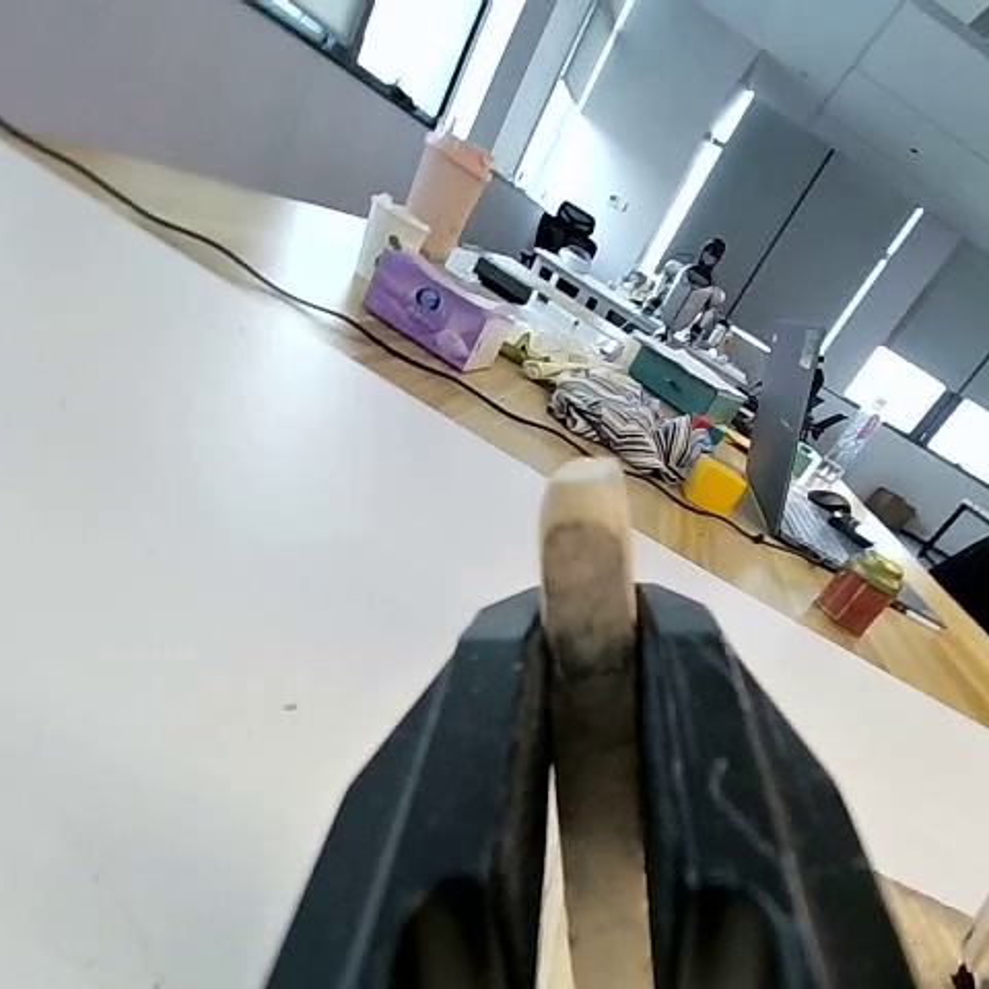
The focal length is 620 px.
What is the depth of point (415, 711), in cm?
6.9
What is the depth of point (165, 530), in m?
0.220
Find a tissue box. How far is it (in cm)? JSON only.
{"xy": [411, 297], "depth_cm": 62.9}
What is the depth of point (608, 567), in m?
0.077
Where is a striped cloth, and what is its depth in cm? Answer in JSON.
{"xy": [604, 406], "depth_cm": 70.0}
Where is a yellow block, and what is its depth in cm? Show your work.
Location: (713, 485)
Endpoints: (691, 475), (738, 499)
Size in pixels = √((738 - 691)² + (499 - 475)²) = 53 px
Real size ≈ 5.8 cm
Distance = focal length · real size / size in pixels = 620 · 5.8 / 53 = 67.8 cm
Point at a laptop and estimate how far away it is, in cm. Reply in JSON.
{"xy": [788, 514], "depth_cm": 78.9}
